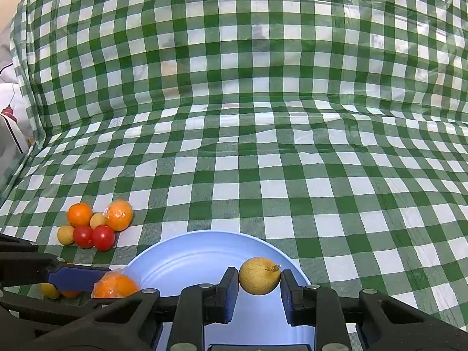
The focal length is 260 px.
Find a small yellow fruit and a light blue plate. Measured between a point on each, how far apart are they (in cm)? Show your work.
Small yellow fruit: pixel (259, 273), depth ≈ 14.1 cm
Light blue plate: pixel (196, 257), depth ≈ 25.9 cm
Offset in the image plane ≈ 6.7 cm
Depth offset = 25.9 - 14.1 = 11.8 cm
Total distance = √(offset in the image plane² + depth offset²) = √(6.7² + 11.8²) = 13.6 cm
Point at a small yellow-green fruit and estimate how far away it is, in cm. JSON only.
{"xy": [48, 290], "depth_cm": 20.1}
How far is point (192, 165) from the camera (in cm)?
36.2
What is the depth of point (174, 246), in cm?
25.4
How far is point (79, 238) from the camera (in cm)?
26.2
